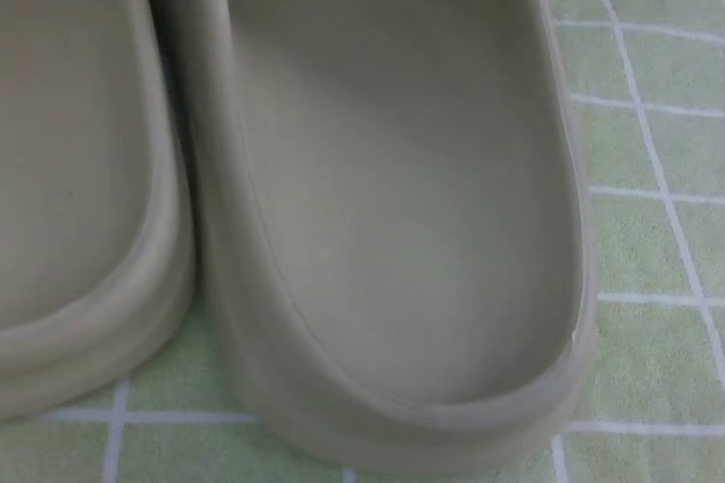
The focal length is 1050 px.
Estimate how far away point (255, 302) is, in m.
0.21
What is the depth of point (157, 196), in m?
0.23
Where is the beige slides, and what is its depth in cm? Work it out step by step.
Location: (385, 149)
Opposite edges: (192, 159), (562, 92)
Span in pixels = √((562 − 192)² + (159 − 92)²) = 376 px
True span ≈ 9.1 cm
Depth = focal length × true span / span in pixels = 1050 × 9.1 / 376 = 25.4 cm
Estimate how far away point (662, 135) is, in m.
0.32
